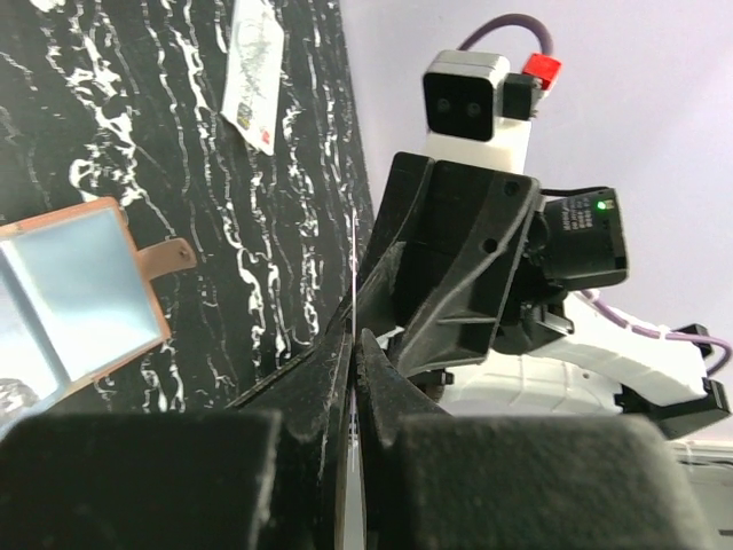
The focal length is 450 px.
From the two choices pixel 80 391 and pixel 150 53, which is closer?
pixel 80 391

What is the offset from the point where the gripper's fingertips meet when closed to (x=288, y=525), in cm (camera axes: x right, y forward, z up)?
(-0.6, -9.9, -0.9)

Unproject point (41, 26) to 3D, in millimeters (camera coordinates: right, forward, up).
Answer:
(-198, 277, 157)

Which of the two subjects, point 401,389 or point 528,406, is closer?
point 401,389

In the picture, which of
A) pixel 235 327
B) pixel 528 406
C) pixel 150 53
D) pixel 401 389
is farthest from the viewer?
pixel 528 406

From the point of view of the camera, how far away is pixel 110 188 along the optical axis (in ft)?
1.022

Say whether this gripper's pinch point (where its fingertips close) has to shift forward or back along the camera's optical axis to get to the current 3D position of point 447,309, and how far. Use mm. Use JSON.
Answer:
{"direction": "forward", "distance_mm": 65}

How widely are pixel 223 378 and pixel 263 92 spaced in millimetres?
311

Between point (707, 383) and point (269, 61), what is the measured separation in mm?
564

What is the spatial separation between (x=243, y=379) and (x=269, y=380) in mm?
36

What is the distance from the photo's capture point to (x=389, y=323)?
26.4 cm

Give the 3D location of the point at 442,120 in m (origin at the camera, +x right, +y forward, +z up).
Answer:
(0.049, 0.258, 0.091)

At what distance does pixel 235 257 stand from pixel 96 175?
0.150 m

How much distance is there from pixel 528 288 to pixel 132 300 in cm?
27.7

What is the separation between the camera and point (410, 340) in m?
0.192

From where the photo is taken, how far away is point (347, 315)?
211mm

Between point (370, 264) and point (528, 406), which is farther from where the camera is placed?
point (528, 406)

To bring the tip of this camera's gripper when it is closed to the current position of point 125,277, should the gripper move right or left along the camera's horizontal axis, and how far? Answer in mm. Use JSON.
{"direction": "left", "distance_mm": 145}

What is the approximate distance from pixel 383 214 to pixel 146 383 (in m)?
0.216

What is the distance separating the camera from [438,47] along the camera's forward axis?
72.9 cm

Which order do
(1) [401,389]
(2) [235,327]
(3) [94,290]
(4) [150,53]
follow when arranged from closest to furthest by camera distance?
1. (1) [401,389]
2. (3) [94,290]
3. (4) [150,53]
4. (2) [235,327]

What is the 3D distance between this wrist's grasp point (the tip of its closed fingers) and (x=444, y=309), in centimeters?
7.5

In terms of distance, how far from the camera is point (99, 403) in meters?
0.289

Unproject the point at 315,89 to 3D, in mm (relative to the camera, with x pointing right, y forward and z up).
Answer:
(-60, 623, 262)

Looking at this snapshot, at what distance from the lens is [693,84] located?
61.6cm

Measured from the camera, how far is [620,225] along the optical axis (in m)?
0.276

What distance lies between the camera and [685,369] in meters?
0.418
